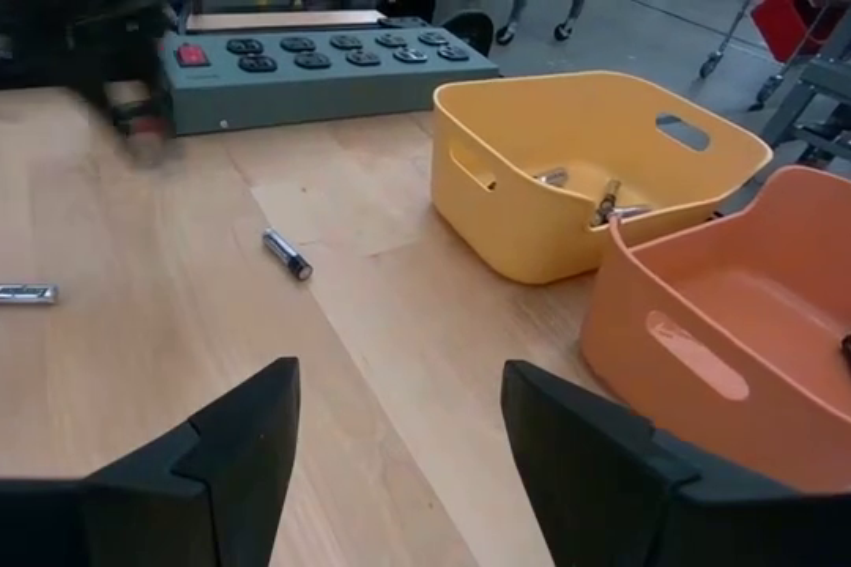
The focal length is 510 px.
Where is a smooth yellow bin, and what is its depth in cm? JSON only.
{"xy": [533, 125], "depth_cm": 39.6}
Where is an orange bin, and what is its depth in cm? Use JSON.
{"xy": [705, 337], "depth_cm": 19.7}
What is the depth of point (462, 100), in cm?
35.0
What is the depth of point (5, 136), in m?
0.383
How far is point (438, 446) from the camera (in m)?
0.232
